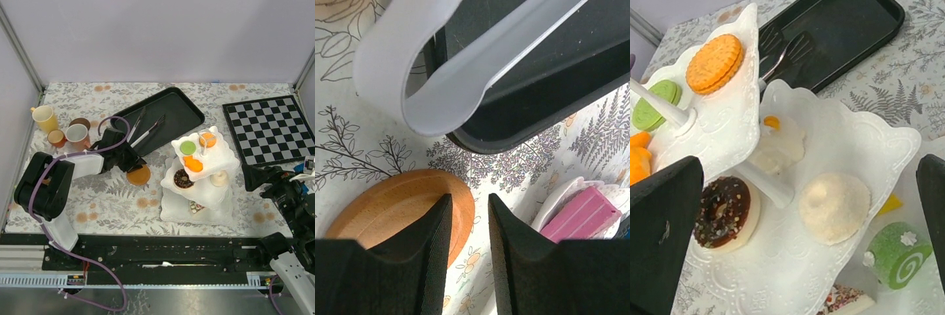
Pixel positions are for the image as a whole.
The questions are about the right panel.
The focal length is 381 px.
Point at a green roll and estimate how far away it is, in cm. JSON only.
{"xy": [896, 252], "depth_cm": 34.3}
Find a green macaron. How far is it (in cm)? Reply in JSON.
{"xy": [667, 90], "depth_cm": 29.0}
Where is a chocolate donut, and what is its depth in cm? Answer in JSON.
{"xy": [725, 211], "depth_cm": 34.2}
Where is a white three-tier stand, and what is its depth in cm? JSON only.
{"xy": [875, 133], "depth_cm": 31.0}
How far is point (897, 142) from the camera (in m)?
0.291
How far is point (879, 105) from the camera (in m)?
0.514
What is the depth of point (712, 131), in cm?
23.5
